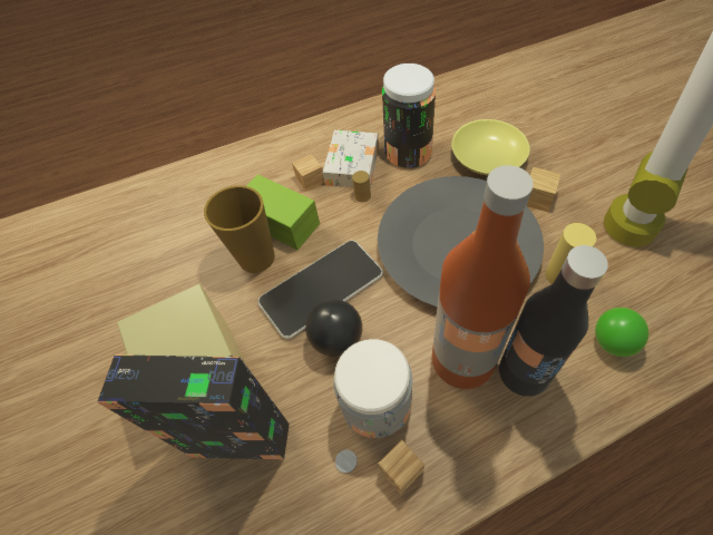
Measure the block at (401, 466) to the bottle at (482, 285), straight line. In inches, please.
~8.4 inches

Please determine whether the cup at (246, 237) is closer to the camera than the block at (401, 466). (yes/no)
no

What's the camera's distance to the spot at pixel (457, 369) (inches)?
About 19.7 inches from the camera.

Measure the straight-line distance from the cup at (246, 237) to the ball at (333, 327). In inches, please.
approx 6.0 inches

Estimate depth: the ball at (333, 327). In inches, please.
I'd say 20.9 inches.

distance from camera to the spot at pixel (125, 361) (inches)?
I'd say 15.3 inches.

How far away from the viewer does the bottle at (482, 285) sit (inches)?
Depth: 14.7 inches.

